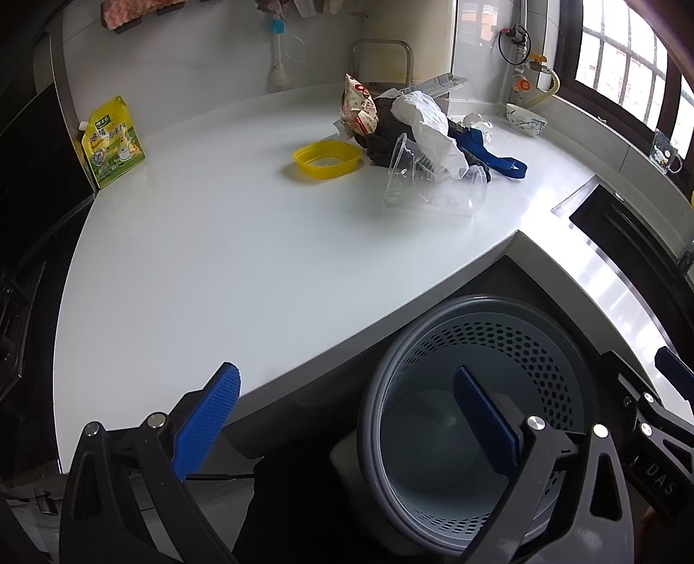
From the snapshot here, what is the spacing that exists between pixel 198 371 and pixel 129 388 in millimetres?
64

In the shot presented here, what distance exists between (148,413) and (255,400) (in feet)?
0.254

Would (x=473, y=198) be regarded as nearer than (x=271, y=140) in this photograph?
Yes

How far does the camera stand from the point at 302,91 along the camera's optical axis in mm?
513

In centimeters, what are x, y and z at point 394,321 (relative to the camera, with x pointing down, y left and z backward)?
(2.2, -3.4, -18.6)

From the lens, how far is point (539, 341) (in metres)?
0.253

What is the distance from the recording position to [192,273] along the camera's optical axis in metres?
0.194

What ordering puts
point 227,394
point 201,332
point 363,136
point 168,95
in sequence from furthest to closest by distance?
point 168,95, point 363,136, point 201,332, point 227,394

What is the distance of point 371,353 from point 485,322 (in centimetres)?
14.8

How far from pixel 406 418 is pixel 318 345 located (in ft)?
1.108

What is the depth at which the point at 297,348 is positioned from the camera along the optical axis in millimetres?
156

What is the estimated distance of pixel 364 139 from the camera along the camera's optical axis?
0.286 m

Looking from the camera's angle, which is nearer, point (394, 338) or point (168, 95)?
point (394, 338)

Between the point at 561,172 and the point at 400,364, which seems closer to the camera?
the point at 400,364

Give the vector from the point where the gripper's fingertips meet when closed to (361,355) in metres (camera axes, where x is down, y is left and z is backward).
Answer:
(0.021, -0.012, -0.093)

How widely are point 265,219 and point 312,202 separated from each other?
4.9 centimetres

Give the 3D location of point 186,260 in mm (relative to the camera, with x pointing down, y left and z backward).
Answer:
(-27, 141, -203)

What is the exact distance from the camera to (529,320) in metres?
0.249

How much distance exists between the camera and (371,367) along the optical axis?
232 millimetres

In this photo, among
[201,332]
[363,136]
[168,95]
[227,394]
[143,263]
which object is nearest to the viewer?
[227,394]

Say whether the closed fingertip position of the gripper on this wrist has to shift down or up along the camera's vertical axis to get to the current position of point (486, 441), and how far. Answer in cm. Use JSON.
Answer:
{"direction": "down", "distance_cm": 1.9}

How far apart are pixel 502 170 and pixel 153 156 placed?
0.644 m

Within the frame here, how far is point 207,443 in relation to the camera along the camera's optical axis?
2.99 inches

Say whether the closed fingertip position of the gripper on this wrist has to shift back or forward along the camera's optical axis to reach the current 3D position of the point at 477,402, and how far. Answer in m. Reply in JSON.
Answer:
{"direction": "back", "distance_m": 0.045}

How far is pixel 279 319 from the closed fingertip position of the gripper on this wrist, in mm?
60

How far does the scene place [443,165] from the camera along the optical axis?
0.666ft

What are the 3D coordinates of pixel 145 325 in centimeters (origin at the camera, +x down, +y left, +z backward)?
(2.7, 15.8, -16.3)
